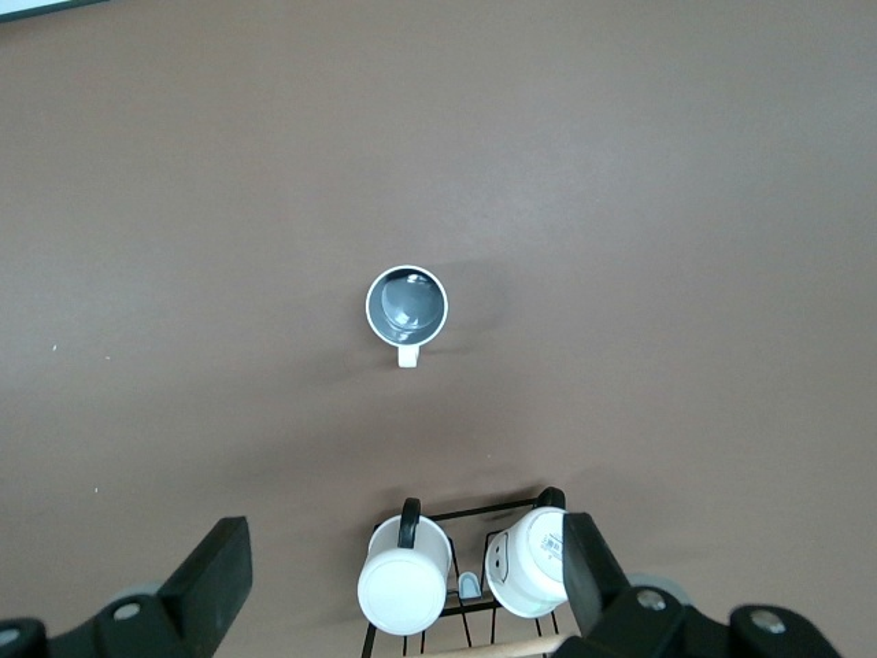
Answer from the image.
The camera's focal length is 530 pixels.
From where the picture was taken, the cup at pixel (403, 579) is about 51 centimetres away.
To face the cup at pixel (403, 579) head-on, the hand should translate 2 centimetres to the left and 22 centimetres down.
